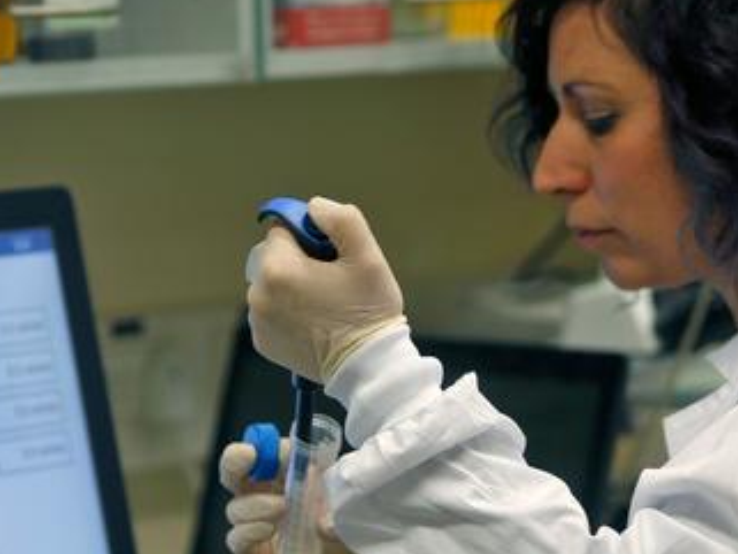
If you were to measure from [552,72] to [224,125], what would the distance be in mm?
645

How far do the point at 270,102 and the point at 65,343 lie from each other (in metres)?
0.58

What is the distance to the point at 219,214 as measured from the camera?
2186 millimetres

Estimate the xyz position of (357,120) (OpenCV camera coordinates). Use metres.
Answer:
(-0.01, -0.17, 2.28)

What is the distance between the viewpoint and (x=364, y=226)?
1.41 m

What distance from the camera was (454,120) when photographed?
2.37m

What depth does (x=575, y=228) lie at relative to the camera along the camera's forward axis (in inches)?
62.4

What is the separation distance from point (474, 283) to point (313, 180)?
22 cm

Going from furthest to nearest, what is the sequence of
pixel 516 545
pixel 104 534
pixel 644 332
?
pixel 644 332
pixel 104 534
pixel 516 545

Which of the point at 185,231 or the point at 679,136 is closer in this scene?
the point at 679,136

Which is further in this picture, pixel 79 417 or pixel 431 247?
pixel 431 247

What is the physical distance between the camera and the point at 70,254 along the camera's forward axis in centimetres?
169

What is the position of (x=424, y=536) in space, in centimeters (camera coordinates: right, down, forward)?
(3, 16, 137)

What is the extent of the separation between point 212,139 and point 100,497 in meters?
0.58

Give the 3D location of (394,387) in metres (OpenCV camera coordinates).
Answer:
(0.02, 0.07, 1.38)

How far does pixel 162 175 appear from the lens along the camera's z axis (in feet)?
7.01

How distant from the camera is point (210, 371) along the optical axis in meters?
2.18

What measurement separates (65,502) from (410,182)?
772 millimetres

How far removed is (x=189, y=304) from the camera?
2175 millimetres

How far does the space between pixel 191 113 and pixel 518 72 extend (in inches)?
19.9

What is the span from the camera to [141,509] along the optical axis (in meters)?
2.16

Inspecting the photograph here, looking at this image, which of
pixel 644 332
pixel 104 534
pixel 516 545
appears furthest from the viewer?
pixel 644 332
